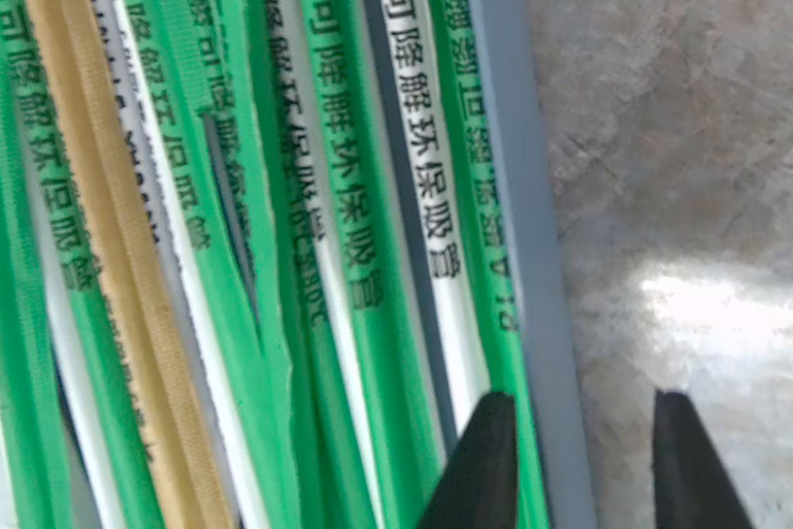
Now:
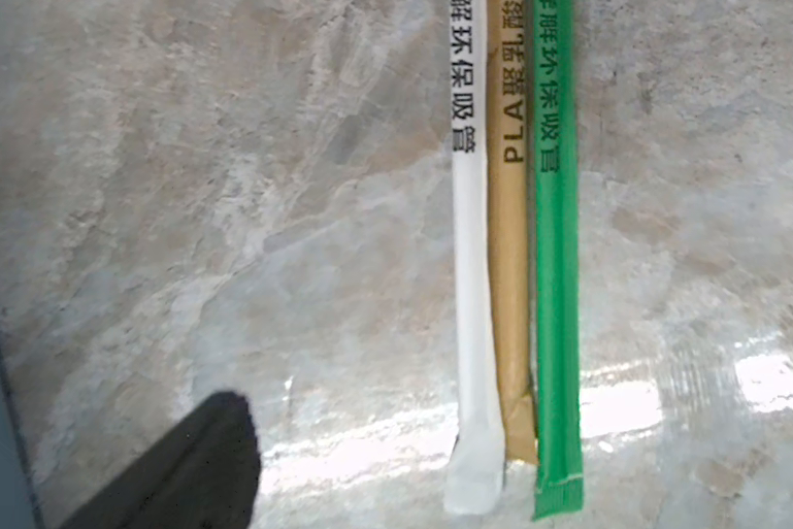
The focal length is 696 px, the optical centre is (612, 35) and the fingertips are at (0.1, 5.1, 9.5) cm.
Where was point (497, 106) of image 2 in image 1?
out of view
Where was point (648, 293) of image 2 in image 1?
out of view
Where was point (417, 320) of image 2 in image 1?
out of view
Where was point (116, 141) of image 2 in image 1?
[648, 55]
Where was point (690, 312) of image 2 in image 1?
out of view
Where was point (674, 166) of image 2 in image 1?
out of view
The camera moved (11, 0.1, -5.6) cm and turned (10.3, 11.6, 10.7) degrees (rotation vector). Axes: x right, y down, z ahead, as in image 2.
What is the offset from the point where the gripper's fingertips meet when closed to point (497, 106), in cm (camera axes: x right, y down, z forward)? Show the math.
Same point in image 1: out of view, so can't triangulate
Estimated depth: about 17.1 cm
Right of the camera = (x - centre x) * depth / focal length = (497 - 612) * 17.1 / 696 = -2.8 cm
Down from the camera = (y - centre y) * depth / focal length = (106 - 35) * 17.1 / 696 = 1.7 cm
From the fingertips = (right, down, depth) - fingertips = (-2.8, 1.7, 17.1) - (0.1, 5.1, 9.5) = (-2.9, -3.4, 7.6) cm
Between the fingers? no
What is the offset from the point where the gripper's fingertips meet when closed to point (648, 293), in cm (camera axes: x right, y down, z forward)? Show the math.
Same point in image 1: out of view, so can't triangulate
Estimated depth: about 17.9 cm
Right of the camera: about 0.9 cm
Down from the camera: about 6.2 cm
From the fingertips = (right, down, depth) - fingertips = (0.9, 6.2, 17.9) - (0.1, 5.1, 9.5) = (0.8, 1.1, 8.4) cm
Between the fingers? no
